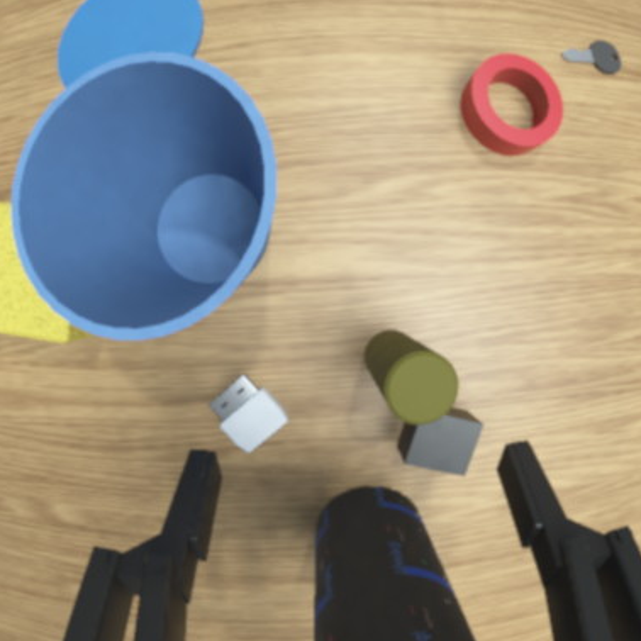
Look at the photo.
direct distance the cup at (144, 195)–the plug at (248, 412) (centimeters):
11
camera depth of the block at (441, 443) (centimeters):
19
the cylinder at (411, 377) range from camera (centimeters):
14
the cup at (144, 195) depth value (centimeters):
18
